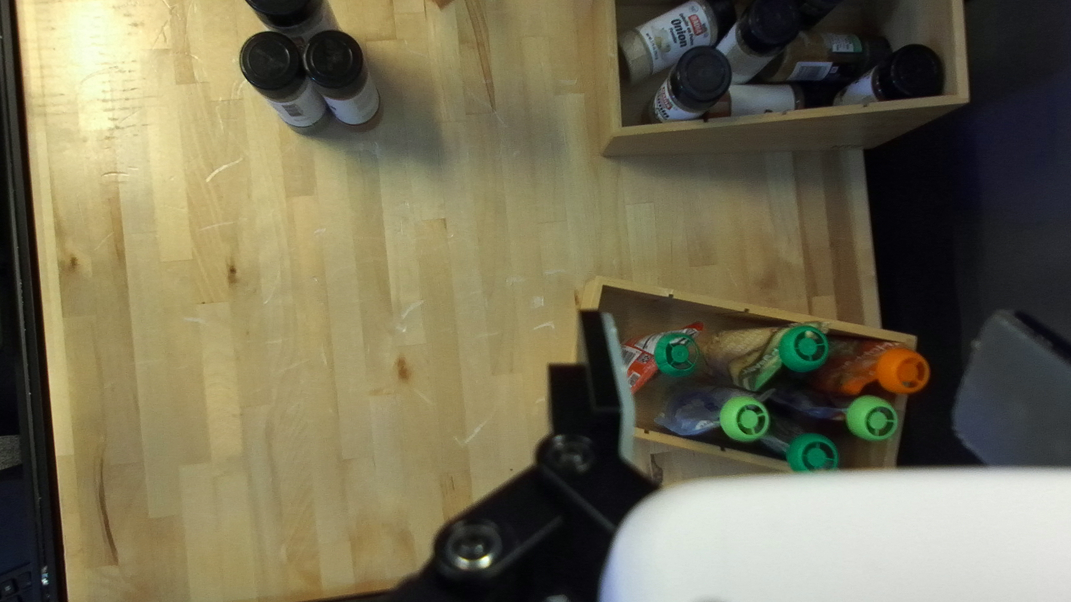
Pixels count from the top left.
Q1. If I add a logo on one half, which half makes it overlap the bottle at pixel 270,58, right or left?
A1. left

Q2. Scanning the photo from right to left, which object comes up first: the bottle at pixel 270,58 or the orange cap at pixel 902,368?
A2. the orange cap

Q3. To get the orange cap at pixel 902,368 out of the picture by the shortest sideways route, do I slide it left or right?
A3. right

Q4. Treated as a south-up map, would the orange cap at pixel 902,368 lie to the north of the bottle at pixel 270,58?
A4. yes

